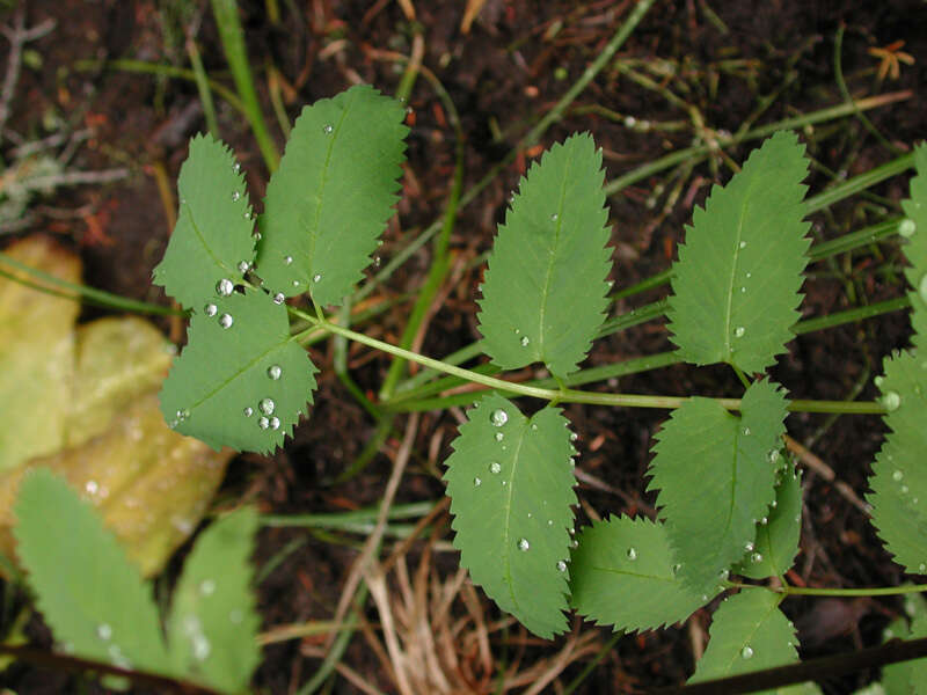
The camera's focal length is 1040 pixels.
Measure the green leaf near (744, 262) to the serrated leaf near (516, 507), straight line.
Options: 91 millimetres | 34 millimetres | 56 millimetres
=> 56 millimetres
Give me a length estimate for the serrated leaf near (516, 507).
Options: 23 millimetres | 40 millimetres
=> 40 millimetres
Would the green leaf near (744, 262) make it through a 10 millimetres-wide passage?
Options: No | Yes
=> No
